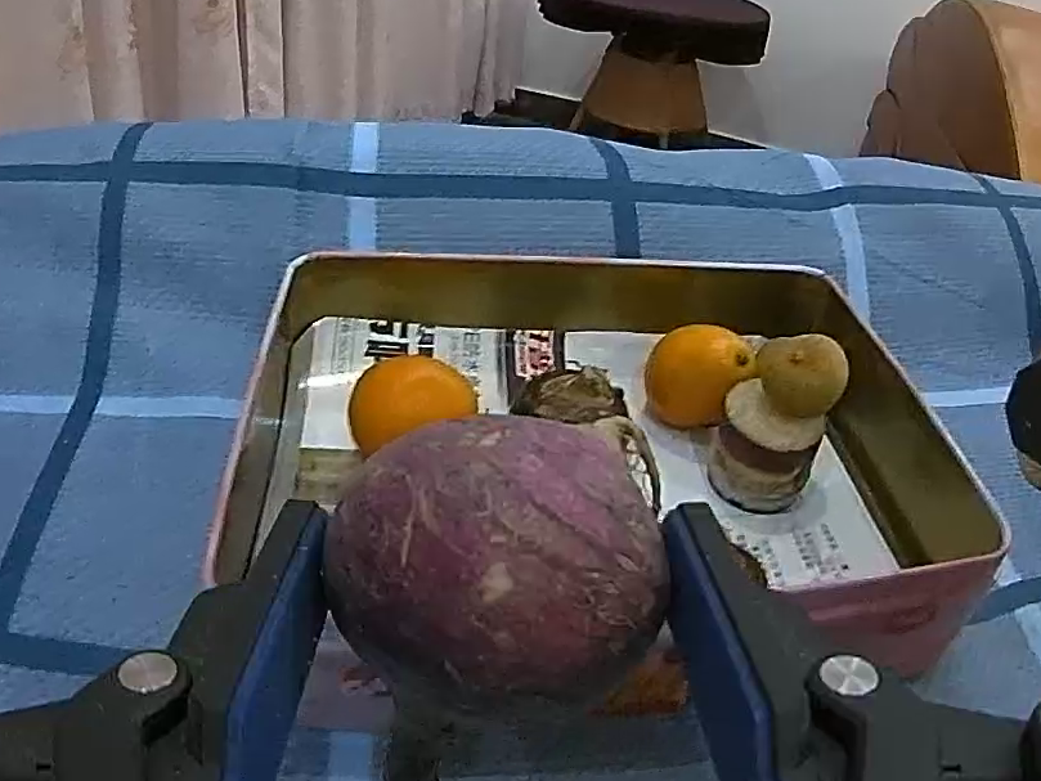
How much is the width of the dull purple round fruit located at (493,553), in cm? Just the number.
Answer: 4.5
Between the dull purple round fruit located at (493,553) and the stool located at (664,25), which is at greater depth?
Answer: stool
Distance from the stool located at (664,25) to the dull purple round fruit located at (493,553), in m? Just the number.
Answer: 1.942
